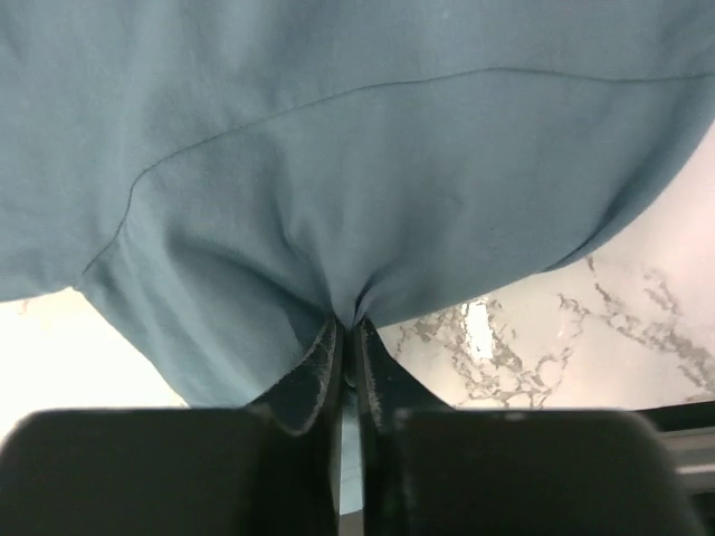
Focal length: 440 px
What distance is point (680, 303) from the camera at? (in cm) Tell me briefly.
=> In camera coordinates, point (680, 303) has a depth of 14.3 centimeters.
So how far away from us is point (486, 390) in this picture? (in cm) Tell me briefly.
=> In this image, the depth of point (486, 390) is roughly 15.7 centimeters.
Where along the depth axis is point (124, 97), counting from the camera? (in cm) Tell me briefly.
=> In this image, the depth of point (124, 97) is roughly 13.4 centimeters.
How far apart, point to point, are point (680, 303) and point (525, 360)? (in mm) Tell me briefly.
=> distance from point (680, 303) to point (525, 360) is roughly 53 millimeters
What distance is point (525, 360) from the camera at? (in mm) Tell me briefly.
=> The range from the camera to point (525, 360) is 153 millimeters.
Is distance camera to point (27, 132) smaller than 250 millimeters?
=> Yep
